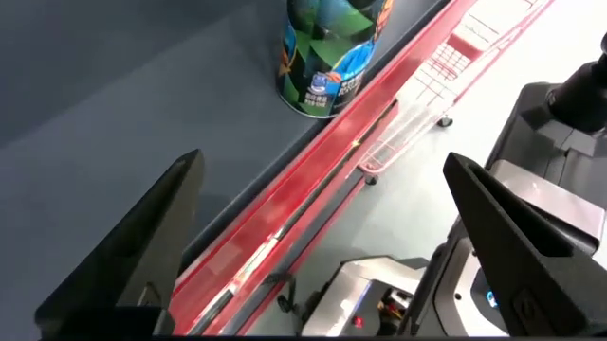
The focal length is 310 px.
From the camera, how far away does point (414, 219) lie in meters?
1.301

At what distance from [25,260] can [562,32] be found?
2558mm

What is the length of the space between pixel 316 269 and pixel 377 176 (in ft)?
1.605

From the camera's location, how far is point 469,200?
0.113m

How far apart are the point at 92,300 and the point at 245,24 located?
279mm

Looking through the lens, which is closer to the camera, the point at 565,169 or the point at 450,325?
the point at 450,325

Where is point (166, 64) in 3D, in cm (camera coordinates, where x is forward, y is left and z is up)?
(25.7, 11.3, 9.3)

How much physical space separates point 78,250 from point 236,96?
151 millimetres

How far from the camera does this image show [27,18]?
25.7cm

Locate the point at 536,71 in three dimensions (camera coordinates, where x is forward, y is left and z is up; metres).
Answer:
(1.738, -1.314, 0.594)

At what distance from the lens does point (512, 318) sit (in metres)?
0.090

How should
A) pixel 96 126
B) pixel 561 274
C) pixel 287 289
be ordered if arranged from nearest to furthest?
pixel 561 274 → pixel 96 126 → pixel 287 289

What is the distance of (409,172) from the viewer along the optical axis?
138.6 centimetres

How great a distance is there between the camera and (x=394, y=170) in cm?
137.7

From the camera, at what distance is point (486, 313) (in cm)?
34.2

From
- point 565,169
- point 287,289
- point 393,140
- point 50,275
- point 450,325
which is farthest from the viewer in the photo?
point 393,140

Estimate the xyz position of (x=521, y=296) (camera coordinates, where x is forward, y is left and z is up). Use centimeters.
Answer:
(8.7, -6.1, -3.4)

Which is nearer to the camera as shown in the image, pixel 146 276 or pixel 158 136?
pixel 146 276

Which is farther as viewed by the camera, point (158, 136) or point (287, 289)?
point (287, 289)

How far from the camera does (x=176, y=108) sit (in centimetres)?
23.9

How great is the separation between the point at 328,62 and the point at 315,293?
94.6 cm

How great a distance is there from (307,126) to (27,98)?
0.206m

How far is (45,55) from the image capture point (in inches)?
9.62
